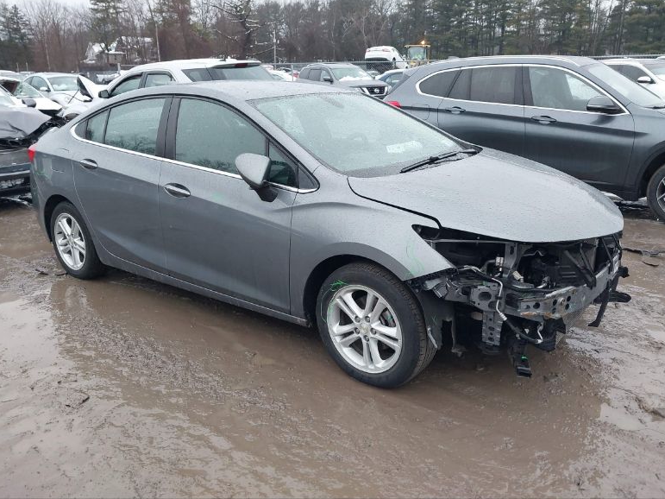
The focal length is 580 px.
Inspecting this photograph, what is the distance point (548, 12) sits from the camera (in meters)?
53.6

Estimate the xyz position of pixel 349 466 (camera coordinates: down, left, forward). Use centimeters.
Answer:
(101, -8, 273)

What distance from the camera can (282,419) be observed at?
3.10m

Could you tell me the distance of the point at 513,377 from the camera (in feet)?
11.3

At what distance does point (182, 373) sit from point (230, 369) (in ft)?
0.97

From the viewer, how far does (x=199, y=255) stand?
396cm

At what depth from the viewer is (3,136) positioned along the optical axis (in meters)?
7.88

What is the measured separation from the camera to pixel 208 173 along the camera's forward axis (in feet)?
12.6

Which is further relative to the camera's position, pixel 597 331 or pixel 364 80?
pixel 364 80

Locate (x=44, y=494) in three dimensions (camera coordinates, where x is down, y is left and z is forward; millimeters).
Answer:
(1091, 1286, 2607)

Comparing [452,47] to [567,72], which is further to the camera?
[452,47]

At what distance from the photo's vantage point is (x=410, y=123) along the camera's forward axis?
4.42 meters

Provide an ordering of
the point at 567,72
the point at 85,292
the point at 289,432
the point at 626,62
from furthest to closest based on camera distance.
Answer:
the point at 626,62
the point at 567,72
the point at 85,292
the point at 289,432

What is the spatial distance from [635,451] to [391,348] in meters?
1.29

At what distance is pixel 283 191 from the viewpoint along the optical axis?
137 inches

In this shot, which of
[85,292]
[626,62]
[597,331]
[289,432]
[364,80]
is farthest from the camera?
[364,80]

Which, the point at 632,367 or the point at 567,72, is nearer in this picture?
the point at 632,367

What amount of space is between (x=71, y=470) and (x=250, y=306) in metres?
1.44

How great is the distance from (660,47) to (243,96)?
5232 centimetres

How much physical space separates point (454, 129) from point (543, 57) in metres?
1.31

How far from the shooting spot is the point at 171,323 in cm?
430

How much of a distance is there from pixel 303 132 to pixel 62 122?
7048 mm

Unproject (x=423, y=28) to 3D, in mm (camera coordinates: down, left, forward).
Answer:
(-26638, -11009, 69387)
